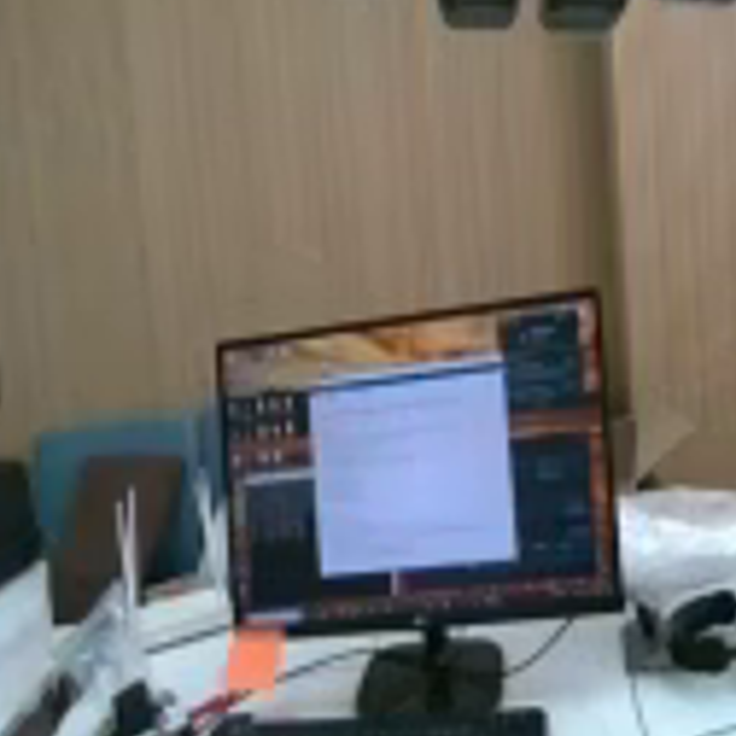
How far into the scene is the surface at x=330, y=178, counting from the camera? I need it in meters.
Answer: Around 2.650 m.
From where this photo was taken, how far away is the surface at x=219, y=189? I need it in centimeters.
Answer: Its depth is about 267.9 cm.
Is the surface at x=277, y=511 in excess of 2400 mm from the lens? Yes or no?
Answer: no
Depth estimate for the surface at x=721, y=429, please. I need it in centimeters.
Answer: Maybe 243.7 cm.
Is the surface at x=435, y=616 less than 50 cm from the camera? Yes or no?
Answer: no
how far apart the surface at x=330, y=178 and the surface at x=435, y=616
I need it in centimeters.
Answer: About 175.1 cm.
